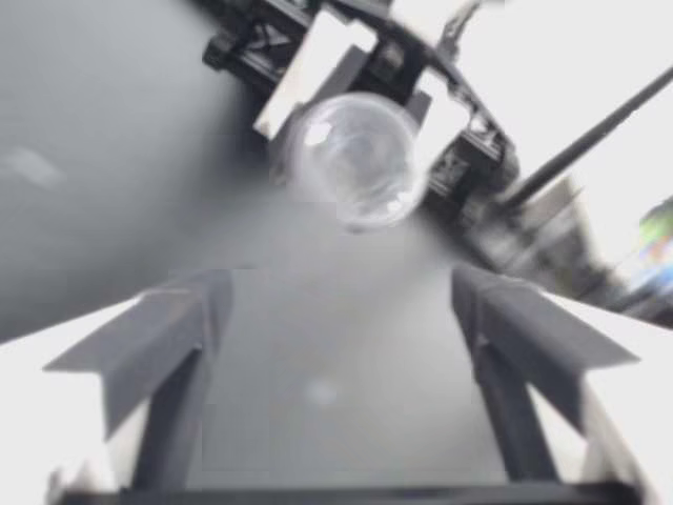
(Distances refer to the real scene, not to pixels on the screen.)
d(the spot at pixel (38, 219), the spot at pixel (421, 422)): 278 mm
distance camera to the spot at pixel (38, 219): 338 mm
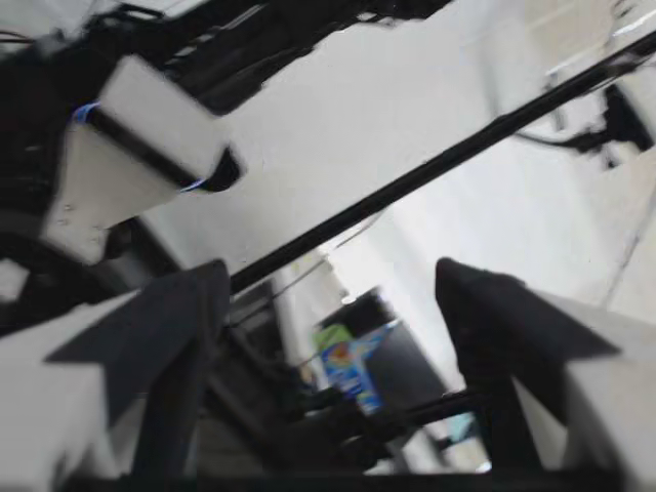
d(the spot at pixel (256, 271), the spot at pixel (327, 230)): 105 mm
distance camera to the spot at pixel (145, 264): 754 mm
